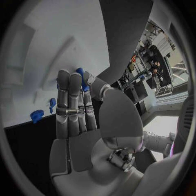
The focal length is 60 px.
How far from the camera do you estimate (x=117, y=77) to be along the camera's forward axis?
17.19 inches

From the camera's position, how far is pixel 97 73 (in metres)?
0.20

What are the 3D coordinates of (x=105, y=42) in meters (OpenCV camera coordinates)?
(0.021, -0.095, 0.094)

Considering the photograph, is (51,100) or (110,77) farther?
(110,77)

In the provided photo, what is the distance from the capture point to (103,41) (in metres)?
0.09

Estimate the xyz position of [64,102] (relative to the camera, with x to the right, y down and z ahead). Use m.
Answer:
(-0.049, 0.006, 0.077)

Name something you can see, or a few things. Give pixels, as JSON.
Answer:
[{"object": "board", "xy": [49, 41]}, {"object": "blue gear", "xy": [36, 116]}]

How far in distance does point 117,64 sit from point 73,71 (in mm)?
196

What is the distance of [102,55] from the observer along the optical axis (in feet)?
0.42

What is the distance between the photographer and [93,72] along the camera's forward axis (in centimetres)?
17.9

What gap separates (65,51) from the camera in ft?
0.22

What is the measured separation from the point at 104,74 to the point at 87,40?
0.642 feet

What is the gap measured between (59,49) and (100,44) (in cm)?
7.9

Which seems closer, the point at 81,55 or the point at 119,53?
the point at 81,55

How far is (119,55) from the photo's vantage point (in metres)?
0.17

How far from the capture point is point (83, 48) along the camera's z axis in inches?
3.28

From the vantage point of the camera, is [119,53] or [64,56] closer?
[64,56]

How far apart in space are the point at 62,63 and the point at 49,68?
25 mm
